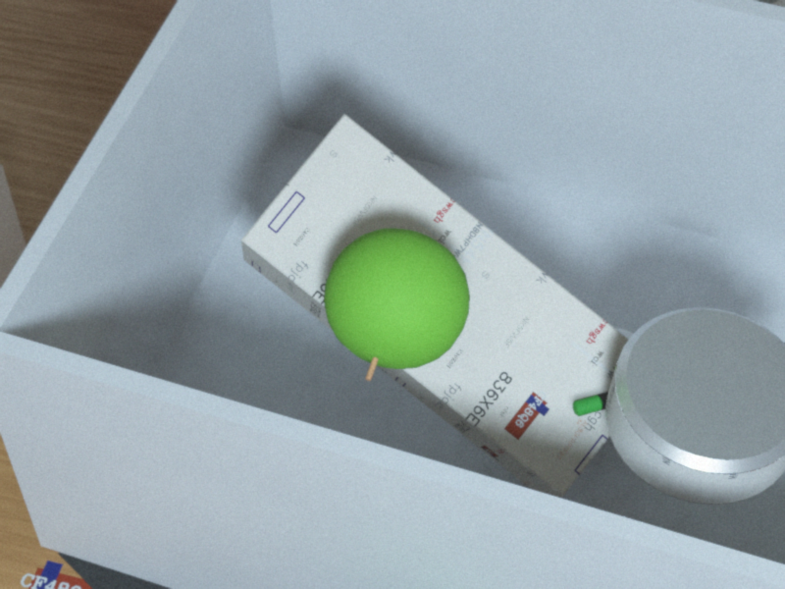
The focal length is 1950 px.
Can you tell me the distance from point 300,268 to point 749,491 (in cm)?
22.2

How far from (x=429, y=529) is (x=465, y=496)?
38 millimetres

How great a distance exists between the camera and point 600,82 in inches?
38.96

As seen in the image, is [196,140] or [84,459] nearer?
[84,459]

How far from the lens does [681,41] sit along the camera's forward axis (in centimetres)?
94.7

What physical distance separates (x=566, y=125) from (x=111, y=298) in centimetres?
26.0

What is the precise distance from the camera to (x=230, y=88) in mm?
1008

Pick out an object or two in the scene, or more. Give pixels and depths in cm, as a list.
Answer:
- box [507,325]: 88.6 cm

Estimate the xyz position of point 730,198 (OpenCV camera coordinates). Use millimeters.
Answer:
(177, -50, 1022)

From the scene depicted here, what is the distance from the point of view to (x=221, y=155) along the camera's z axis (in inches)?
40.25

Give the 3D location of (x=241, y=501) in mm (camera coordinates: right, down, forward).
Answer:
(-65, 89, 840)

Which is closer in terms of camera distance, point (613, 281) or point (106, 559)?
point (106, 559)

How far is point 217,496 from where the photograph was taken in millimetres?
844

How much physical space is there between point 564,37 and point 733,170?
114 millimetres

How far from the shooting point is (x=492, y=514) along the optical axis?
77.1 centimetres

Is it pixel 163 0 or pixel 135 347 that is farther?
pixel 163 0

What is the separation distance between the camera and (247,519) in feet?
2.793

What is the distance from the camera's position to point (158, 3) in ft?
7.767
